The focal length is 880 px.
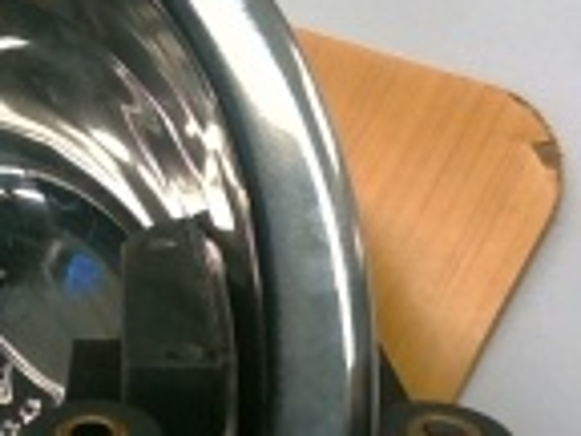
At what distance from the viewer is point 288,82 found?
79 mm

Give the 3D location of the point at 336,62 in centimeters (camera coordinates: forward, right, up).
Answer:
(12.9, 0.6, 2.2)

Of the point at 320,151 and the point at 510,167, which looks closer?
the point at 320,151

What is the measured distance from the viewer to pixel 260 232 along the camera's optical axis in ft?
0.252

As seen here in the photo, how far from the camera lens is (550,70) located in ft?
0.408

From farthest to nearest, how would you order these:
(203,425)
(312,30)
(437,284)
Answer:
(312,30) > (437,284) > (203,425)

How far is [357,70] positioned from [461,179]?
2.2 cm

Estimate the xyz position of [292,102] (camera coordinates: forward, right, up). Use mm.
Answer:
(79, 0, 10)

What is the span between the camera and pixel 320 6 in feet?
0.453

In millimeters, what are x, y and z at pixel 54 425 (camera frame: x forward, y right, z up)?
(70, -19, -17)

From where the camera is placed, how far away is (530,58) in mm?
126

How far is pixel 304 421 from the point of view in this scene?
0.237 ft

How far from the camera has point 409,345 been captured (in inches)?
4.44

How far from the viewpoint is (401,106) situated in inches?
4.87

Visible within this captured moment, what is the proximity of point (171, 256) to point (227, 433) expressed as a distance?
0.019m

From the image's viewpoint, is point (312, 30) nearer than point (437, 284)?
No

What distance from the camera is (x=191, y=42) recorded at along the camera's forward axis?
0.271 ft

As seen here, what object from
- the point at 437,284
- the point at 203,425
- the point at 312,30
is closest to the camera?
the point at 203,425

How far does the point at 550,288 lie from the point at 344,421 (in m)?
0.050

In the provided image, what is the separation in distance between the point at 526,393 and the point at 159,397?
0.054 m

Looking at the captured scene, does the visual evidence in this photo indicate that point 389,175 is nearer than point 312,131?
No

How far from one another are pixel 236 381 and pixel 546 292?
5.2cm
